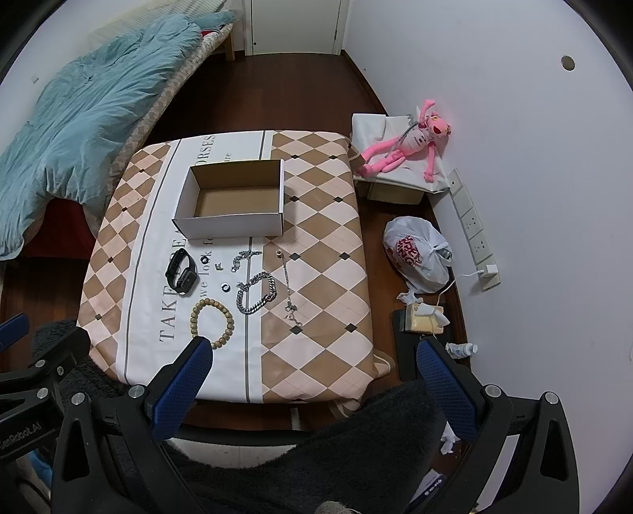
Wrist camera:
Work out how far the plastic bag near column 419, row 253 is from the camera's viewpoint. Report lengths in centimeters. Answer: roughly 72.7 centimeters
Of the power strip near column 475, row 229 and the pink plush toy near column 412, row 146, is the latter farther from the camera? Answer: yep
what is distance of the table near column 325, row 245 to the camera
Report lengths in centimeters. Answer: roughly 41.8 centimeters
